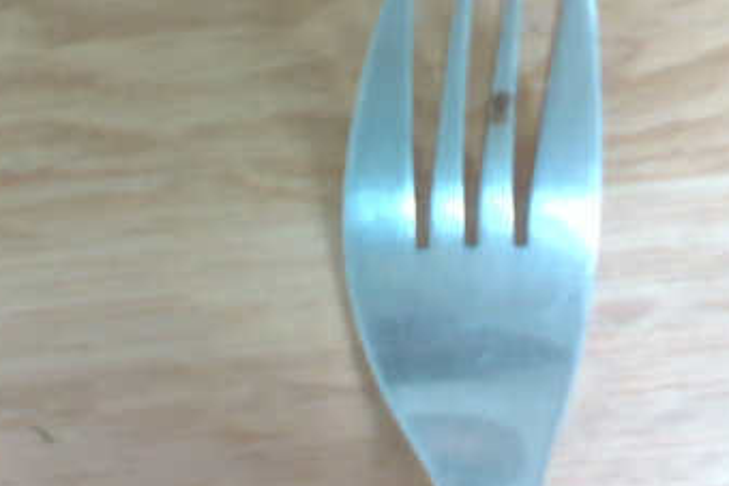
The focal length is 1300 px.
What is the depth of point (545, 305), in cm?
14.2
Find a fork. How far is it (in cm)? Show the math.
Position in the image: (470, 326)
Edge pixels: (349, 269), (593, 274)
Size in the image = sqrt((593 - 349)^2 + (274 - 269)^2) = 244 px
Actual size ≈ 2.7 cm
Depth = focal length * actual size / size in the image = 1300 * 2.7 / 244 = 14.4 cm
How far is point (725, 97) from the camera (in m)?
0.14
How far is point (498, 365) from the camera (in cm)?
14.2
